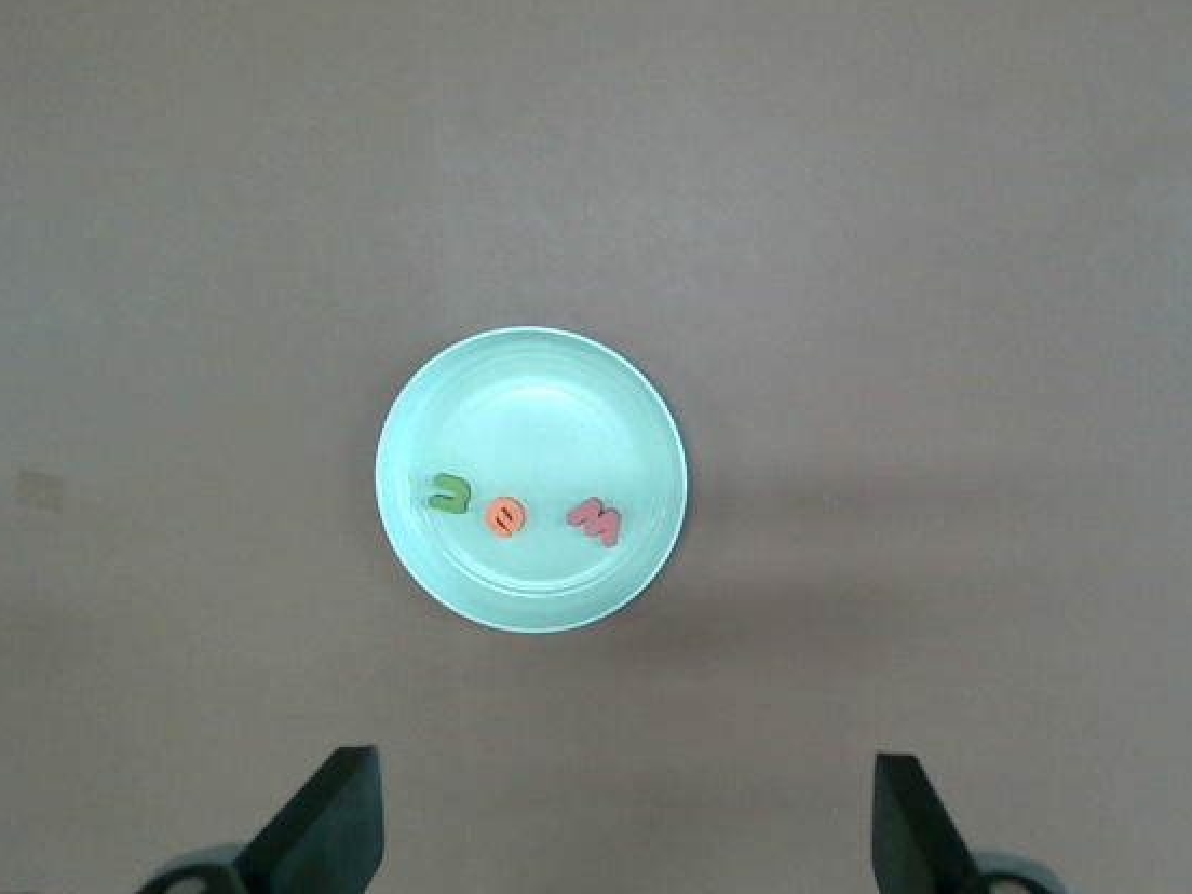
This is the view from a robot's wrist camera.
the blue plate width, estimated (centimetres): 19.7
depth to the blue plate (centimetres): 55.4
